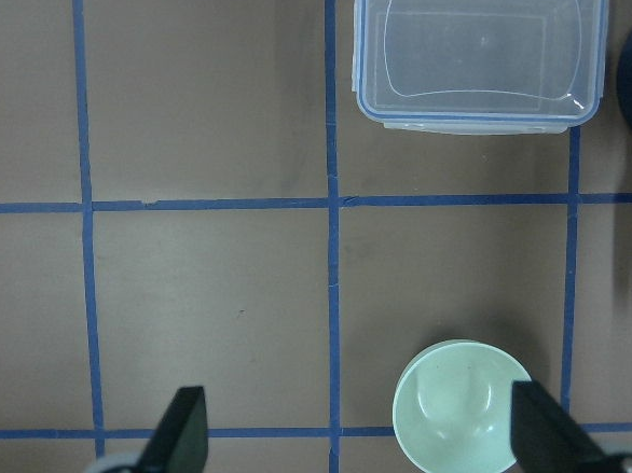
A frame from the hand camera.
Query: I need the distance between the fingertips and the green bowl located at [462, 406]. Tell me briefly.
Result: 39.3 cm.
